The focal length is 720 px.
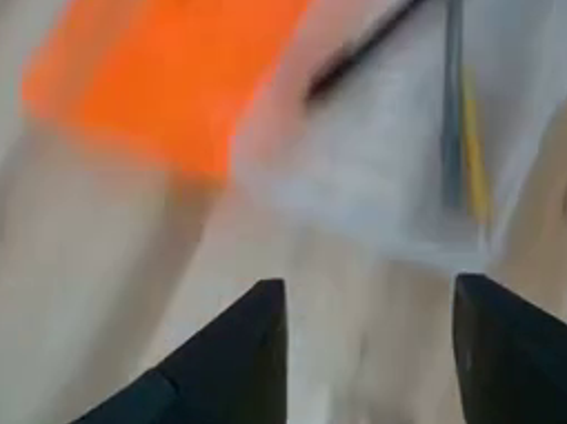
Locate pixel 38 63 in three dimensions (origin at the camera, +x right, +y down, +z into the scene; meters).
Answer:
(-0.134, -0.082, 0.399)

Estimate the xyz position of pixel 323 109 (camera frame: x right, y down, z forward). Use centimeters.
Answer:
(2.2, -5.5, 38.1)

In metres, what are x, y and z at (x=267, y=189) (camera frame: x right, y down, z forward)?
(-0.007, -0.012, 0.367)

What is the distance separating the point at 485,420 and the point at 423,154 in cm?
27.9

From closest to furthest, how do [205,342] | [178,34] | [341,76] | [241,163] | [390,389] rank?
[205,342] → [390,389] → [241,163] → [341,76] → [178,34]

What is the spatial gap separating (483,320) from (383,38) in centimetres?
31.4

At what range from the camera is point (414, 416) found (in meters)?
0.312

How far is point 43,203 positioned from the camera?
39.6 centimetres

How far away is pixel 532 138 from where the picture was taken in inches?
13.87

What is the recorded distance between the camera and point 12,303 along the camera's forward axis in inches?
14.69

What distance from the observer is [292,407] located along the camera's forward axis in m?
0.324

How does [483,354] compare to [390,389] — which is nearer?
[483,354]

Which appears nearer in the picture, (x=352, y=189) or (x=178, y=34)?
(x=352, y=189)

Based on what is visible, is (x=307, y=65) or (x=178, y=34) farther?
(x=178, y=34)

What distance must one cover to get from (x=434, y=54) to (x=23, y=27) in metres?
0.257

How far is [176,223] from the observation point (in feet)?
1.230

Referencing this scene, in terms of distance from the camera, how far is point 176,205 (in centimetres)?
37.9

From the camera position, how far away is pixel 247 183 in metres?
0.368

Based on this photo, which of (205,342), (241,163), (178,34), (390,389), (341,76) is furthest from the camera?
(178,34)

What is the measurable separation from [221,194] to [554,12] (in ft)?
0.674

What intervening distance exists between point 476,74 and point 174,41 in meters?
0.174

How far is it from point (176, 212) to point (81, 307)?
0.067 metres

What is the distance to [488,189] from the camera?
0.345 m
